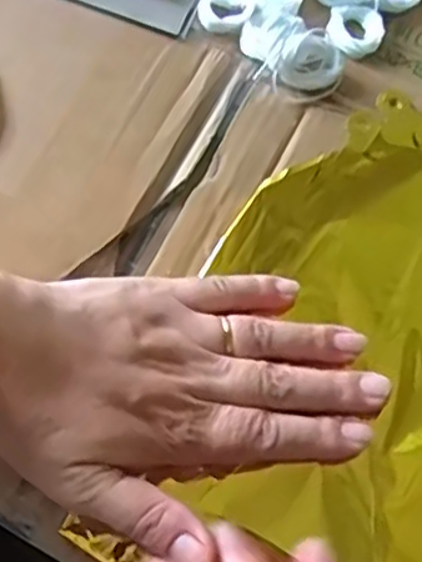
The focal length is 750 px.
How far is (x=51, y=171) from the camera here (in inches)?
13.77

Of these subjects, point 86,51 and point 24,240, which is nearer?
point 24,240

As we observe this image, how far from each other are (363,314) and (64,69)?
19.0 cm

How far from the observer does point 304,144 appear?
14.71 inches

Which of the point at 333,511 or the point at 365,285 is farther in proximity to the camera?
the point at 365,285

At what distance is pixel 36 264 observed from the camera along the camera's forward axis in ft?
1.08

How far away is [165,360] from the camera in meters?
0.30

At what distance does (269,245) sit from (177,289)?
0.172ft

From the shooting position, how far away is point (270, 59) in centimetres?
37.3

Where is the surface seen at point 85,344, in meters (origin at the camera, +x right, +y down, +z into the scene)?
(-0.048, 0.024, 0.283)

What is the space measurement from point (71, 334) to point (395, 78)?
0.22 meters

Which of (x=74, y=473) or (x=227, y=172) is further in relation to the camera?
(x=227, y=172)

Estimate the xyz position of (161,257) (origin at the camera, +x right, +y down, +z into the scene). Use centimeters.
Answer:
(-2.3, -1.1, 34.5)

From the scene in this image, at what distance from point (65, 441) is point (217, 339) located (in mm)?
77

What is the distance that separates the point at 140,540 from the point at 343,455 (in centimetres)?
9.0

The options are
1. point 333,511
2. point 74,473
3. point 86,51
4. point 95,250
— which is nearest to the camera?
point 74,473

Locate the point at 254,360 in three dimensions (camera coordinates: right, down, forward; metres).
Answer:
(0.017, 0.032, 0.311)

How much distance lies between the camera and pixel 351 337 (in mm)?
326

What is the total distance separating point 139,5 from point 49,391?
8.77 inches

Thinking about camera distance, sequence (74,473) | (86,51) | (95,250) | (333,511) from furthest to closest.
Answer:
(86,51)
(95,250)
(333,511)
(74,473)

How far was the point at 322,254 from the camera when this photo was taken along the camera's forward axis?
350 mm

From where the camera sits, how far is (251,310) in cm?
32.7

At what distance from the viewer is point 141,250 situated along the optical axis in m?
0.35
